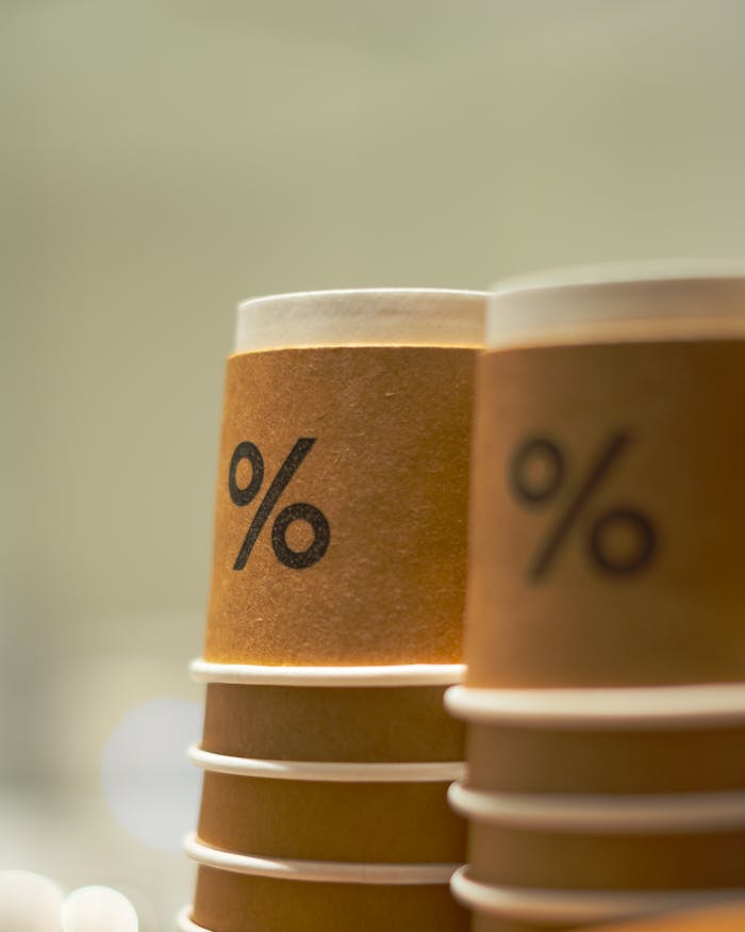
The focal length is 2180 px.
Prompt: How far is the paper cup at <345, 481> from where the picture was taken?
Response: Roughly 509 millimeters from the viewpoint.

